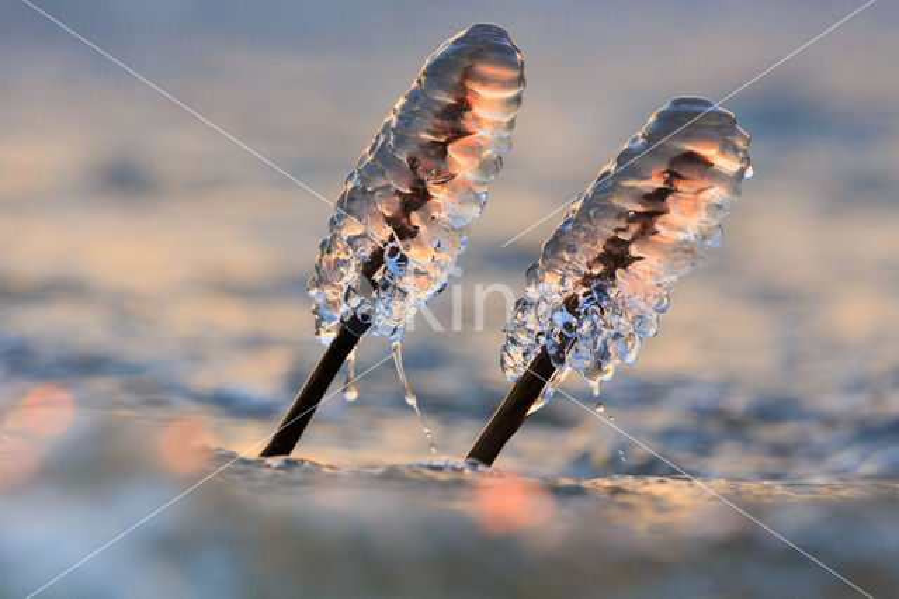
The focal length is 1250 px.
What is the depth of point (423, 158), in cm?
43.6
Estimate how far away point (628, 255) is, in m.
0.433
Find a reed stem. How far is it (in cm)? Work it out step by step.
Position in the image: (313, 390)
Endpoints: (268, 456), (358, 321)
Size in pixels = √((358 − 268)² + (456 − 321)²) = 162 px
Actual size ≈ 6.0 cm
Depth = focal length × actual size / size in pixels = 1250 × 6.0 / 162 = 46.3 cm
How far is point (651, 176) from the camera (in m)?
0.426
